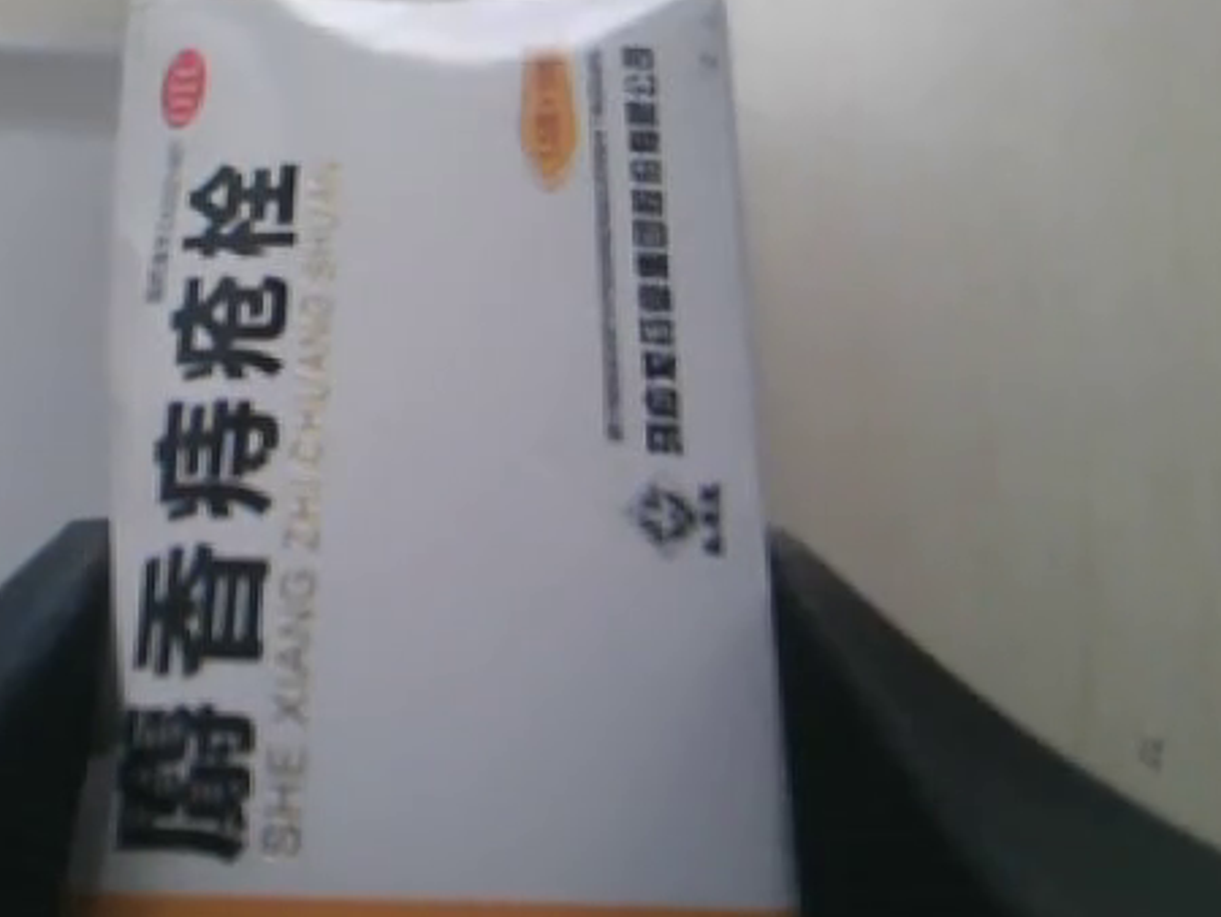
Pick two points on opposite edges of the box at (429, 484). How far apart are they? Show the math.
Actual span ≈ 4.9 cm
Opposite edges: (112, 484), (758, 484)
Apparent span = 758 - 112 = 646 px
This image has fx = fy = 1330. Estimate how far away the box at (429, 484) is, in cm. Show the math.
Distance from the camera = focal length × actual span / apparent span = 1330 × 4.9 / 646 = 10.1 cm
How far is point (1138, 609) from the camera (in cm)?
20.2
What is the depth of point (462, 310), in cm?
10.5
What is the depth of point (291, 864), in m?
0.067
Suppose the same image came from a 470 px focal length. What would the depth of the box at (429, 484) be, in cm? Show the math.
Distance from the camera = focal length × actual span / apparent span = 470 × 4.9 / 646 = 3.6 cm
